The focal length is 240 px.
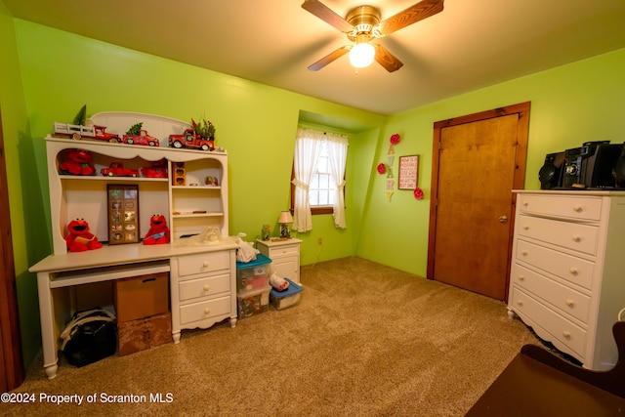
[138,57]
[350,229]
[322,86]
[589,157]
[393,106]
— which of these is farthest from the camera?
[350,229]

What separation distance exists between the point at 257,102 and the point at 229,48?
2.26 ft

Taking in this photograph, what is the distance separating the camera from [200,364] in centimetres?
168

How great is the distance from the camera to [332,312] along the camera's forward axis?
2.41m

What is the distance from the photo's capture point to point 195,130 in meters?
2.28

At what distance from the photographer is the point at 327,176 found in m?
3.95

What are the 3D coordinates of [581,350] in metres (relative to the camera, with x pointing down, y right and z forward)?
(0.95, 1.81, 1.61)

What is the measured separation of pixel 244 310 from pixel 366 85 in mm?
2693

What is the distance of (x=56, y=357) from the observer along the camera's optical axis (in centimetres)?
155

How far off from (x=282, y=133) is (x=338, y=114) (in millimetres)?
902

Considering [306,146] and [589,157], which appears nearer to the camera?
[589,157]

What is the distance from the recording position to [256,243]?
3008 mm

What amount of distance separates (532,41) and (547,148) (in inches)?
40.4

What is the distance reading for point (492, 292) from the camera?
272 centimetres

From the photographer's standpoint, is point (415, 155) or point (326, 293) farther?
point (415, 155)

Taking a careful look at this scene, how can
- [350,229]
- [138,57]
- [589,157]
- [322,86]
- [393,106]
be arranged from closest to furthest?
[589,157], [138,57], [322,86], [393,106], [350,229]

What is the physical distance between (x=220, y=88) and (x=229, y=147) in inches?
23.6

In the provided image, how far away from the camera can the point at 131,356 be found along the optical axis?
68.7 inches

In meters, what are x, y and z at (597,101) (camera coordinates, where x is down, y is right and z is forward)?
(-0.92, 2.44, 2.04)

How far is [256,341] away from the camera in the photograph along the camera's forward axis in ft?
6.40

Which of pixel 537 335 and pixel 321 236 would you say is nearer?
pixel 537 335

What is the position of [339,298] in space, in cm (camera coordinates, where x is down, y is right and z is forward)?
(102, 31, 271)

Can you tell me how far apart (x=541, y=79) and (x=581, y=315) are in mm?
2159
